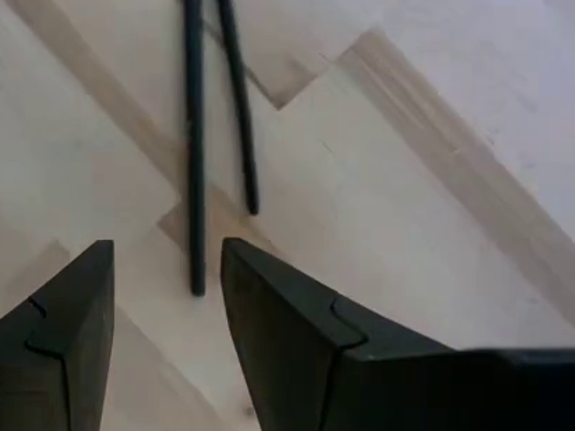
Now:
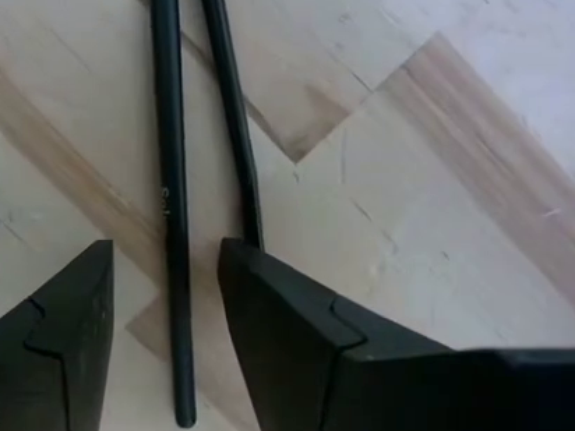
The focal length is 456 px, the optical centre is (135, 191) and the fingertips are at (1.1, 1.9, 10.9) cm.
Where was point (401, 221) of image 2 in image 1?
[352, 154]
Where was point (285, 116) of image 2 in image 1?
[270, 77]
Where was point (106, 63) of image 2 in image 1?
[151, 37]
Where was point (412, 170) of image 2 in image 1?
[359, 118]
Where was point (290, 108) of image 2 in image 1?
[274, 72]
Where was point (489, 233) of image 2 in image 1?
[415, 165]
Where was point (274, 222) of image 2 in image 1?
[262, 152]
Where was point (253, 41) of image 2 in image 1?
[250, 27]
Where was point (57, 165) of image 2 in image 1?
[116, 106]
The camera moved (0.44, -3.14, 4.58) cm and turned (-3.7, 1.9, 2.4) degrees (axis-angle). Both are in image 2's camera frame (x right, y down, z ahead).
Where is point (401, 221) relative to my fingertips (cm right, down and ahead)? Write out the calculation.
Match in image 1: (352, 154)
Lens distortion: small
With the camera's turn undone = (352, 154) rotated by (3.7, -1.9, -2.4) degrees = (333, 116)
Shift in y = 116 - 221 = -105 px
Pixels from centre = 116 - 191 = -75 px
Depth = (focal length · move down - pixels from centre · move ahead) / shift = (456 · (-3.14) - (-75) · 4.58) / (-105) = (-1431.84 - (-343.5)) / (-105) = -1088.34 / (-105) = 10.4 cm
Right of the camera = (x - centre x) · depth / focal length = (401 - 135) · 10.4 / 456 = 6.1 cm
Down from the camera = (y - centre y) · depth / focal length = (221 - 191) · 10.4 / 456 = 0.7 cm
From the fingertips = (right, down, depth) - fingertips = (6.1, 0.7, 10.4) - (1.1, 1.9, 10.9) = (5.0, -1.2, -0.5) cm
Is that point where the fingertips would close? no
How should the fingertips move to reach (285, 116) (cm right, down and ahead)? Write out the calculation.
Match in image 1: (270, 77)
Lens distortion: small
With the camera's turn undone = (270, 77) rotated by (3.7, -1.9, -2.4) degrees = (251, 41)
Shift in y = 41 - 116 = -75 px
Pixels from centre = 41 - 191 = -150 px
Depth = (focal length · move down - pixels from centre · move ahead) / shift = (456 · (-3.14) - (-150) · 4.58) / (-75) = (-1431.84 - (-687)) / (-75) = -744.84 / (-75) = 9.9 cm
Right of the camera = (x - centre x) · depth / focal length = (285 - 135) · 9.9 / 456 = 3.3 cm
Down from the camera = (y - centre y) · depth / focal length = (116 - 191) · 9.9 / 456 = -1.6 cm
From the fingertips = (right, down, depth) - fingertips = (3.3, -1.6, 9.9) - (1.1, 1.9, 10.9) = (2.2, -3.5, -1.0) cm
Is that point where the fingertips would close? no
